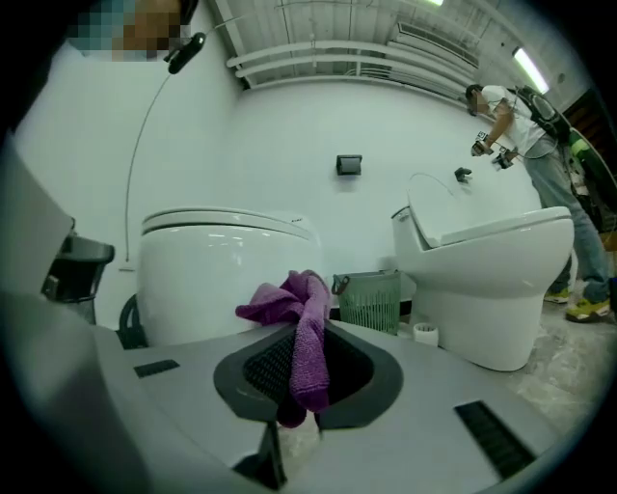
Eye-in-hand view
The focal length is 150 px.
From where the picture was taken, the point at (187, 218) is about 134 mm away.
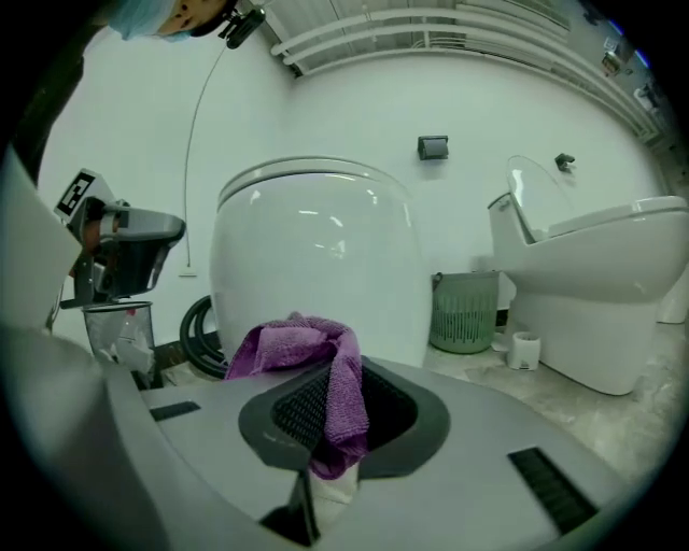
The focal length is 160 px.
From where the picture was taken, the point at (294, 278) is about 133 mm away.
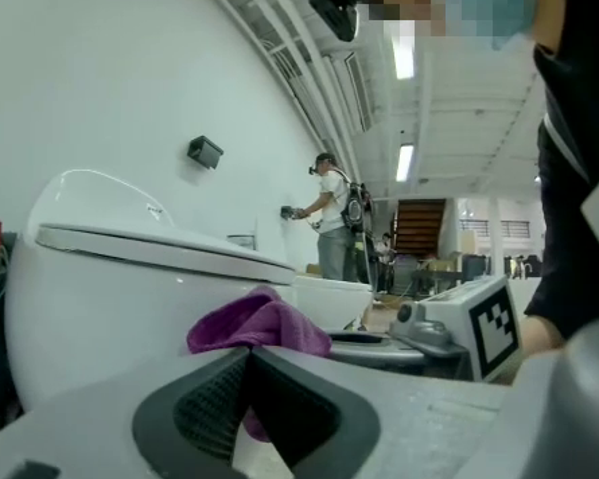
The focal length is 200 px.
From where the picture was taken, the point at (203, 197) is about 1077 mm away.
